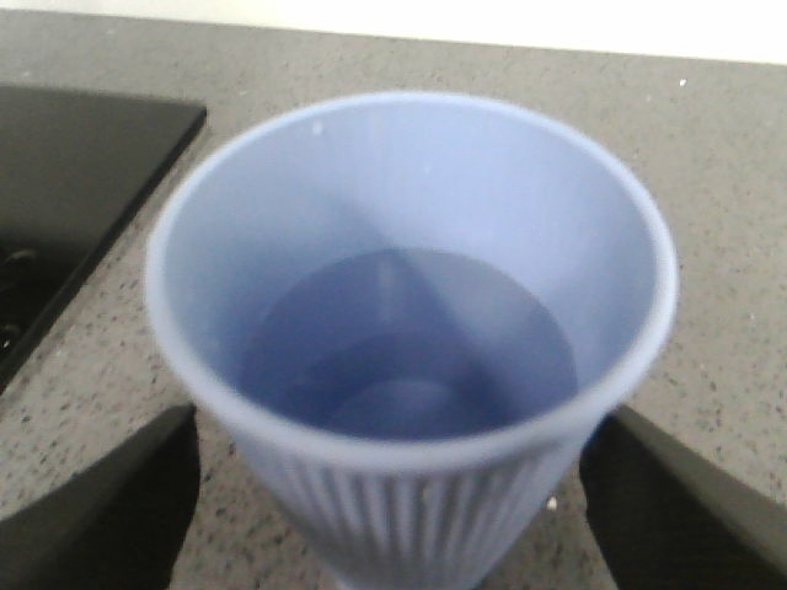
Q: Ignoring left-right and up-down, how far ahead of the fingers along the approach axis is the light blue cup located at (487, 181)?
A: About 3.2 cm
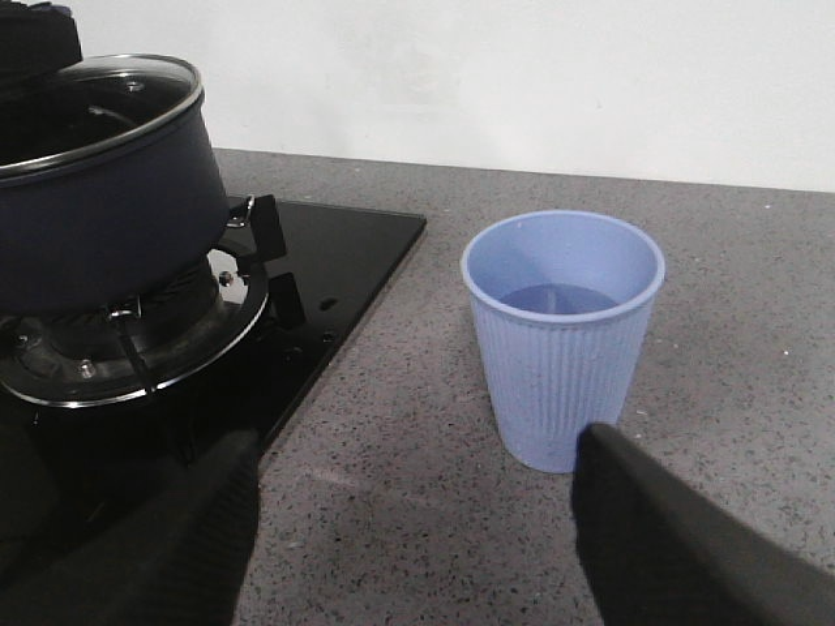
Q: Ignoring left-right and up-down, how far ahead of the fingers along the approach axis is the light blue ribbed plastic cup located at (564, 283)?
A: About 19.5 cm
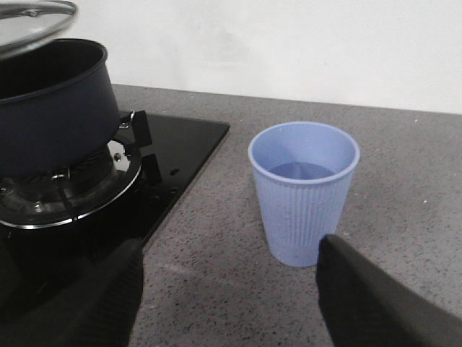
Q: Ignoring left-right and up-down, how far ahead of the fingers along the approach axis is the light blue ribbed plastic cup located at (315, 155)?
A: About 19.2 cm
